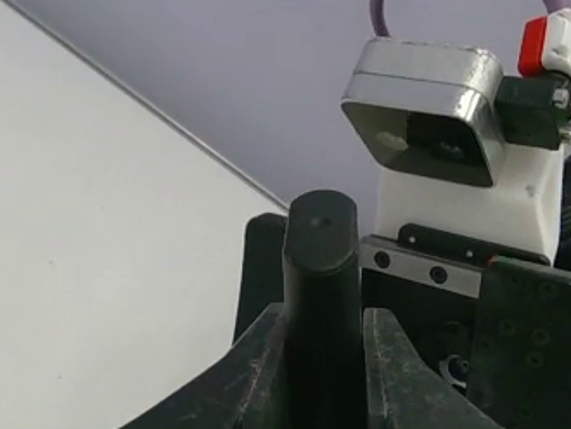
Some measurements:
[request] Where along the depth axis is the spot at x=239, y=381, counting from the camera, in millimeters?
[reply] 98
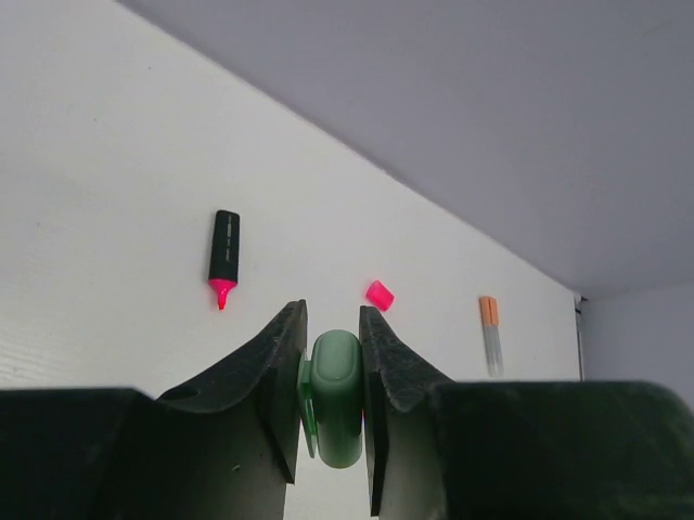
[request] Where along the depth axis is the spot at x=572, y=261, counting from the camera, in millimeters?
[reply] 726
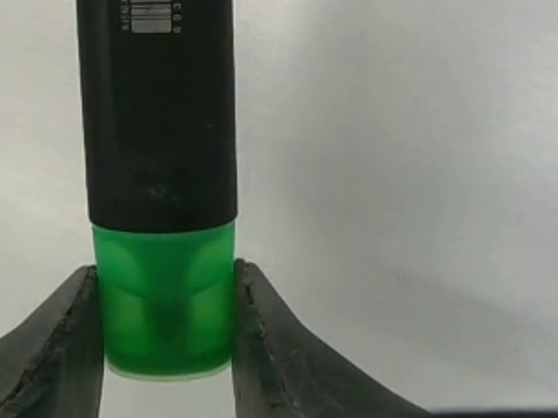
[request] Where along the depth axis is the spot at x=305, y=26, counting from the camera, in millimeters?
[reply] 200
